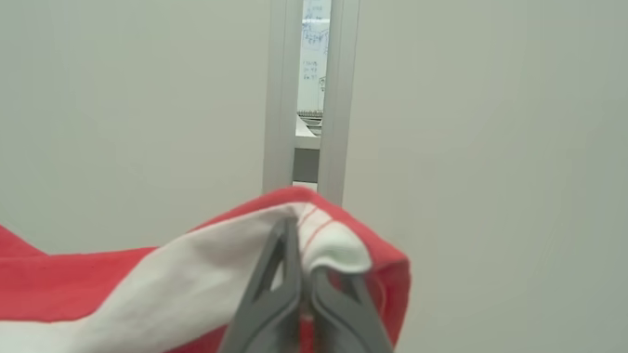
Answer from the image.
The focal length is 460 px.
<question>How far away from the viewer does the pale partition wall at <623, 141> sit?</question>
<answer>0.507 m.</answer>
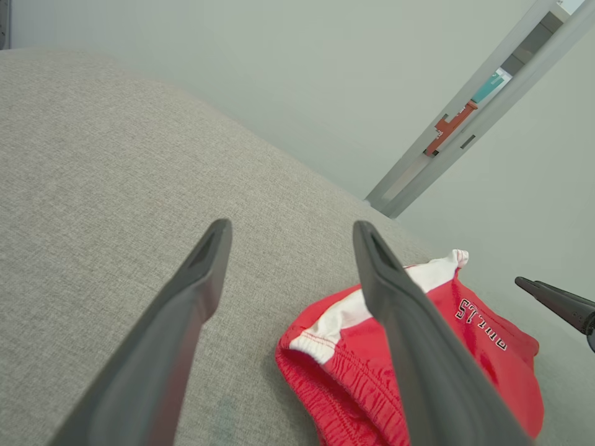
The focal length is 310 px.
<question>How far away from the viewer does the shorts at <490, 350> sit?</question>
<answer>0.292 m.</answer>
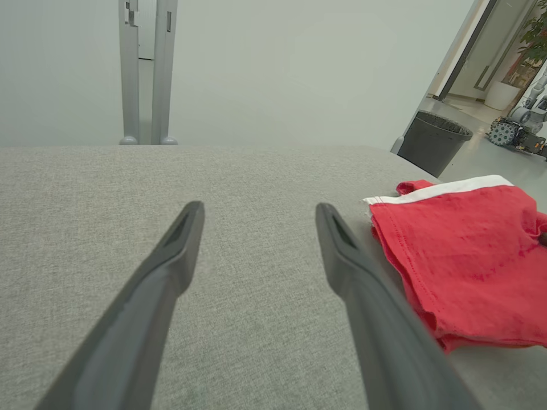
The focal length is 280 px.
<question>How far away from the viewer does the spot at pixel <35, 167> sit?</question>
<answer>0.251 m.</answer>
